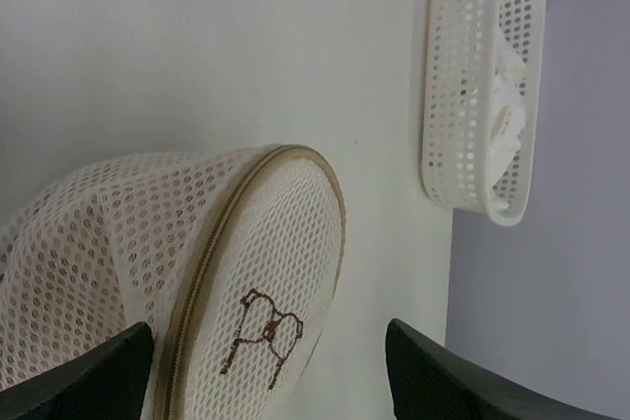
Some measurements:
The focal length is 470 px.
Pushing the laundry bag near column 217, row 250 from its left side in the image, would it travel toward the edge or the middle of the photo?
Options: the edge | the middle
the middle
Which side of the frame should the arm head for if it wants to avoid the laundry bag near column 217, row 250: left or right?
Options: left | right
right
